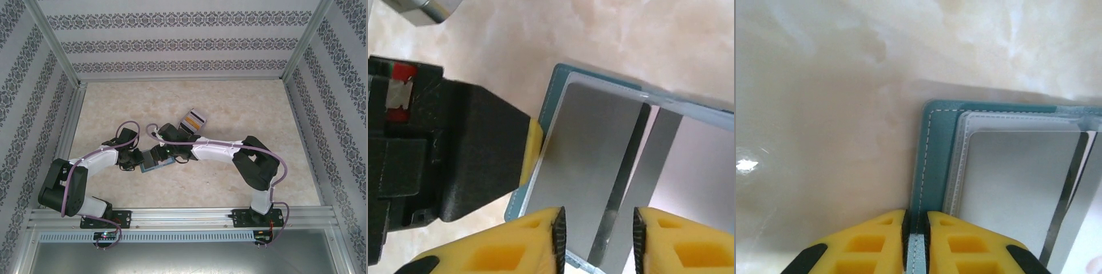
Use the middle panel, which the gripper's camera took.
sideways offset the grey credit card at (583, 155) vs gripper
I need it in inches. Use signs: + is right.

-0.4

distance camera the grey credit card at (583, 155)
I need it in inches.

7.3

